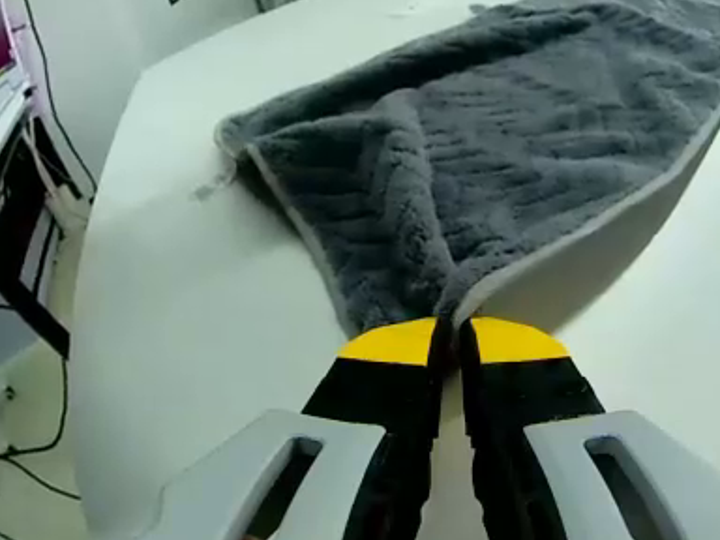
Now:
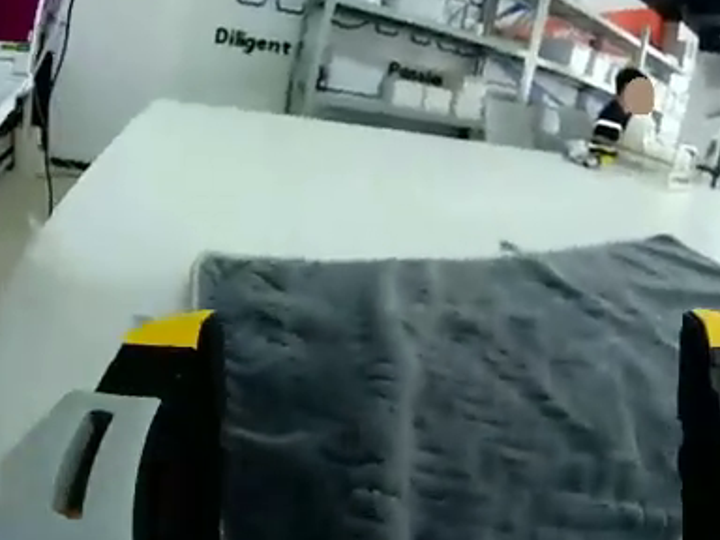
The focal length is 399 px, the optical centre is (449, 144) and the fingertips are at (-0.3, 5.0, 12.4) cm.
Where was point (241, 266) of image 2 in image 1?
[254, 113]
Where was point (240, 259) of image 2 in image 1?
[252, 110]
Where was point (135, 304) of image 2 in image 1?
[182, 188]
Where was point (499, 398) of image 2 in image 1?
[487, 88]
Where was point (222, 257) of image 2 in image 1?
[236, 116]
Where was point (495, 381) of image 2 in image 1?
[482, 80]
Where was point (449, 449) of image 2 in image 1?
[448, 129]
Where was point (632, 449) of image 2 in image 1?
[614, 95]
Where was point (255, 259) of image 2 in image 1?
[265, 103]
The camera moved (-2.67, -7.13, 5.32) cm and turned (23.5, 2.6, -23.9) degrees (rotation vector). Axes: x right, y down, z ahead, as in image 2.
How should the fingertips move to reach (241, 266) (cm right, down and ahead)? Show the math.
Match in image 1: (254, 113)
Lens distortion: too large to triangulate
Depth ≈ 26.7 cm
Right of the camera ≈ -16.0 cm
Down from the camera ≈ 9.4 cm
From the fingertips = (right, down, depth) − fingertips = (-16.0, 9.4, 26.7) − (-0.3, 5.0, 12.4) = (-15.7, 4.4, 14.3) cm
Would the fingertips close on that exact spot? no
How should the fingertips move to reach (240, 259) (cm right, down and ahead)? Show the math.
Match in image 1: (252, 110)
Lens distortion: too large to triangulate
Depth ≈ 27.5 cm
Right of the camera ≈ -16.5 cm
Down from the camera ≈ 9.1 cm
From the fingertips = (right, down, depth) − fingertips = (-16.5, 9.1, 27.5) − (-0.3, 5.0, 12.4) = (-16.2, 4.1, 15.1) cm
Would the fingertips close on that exact spot? no
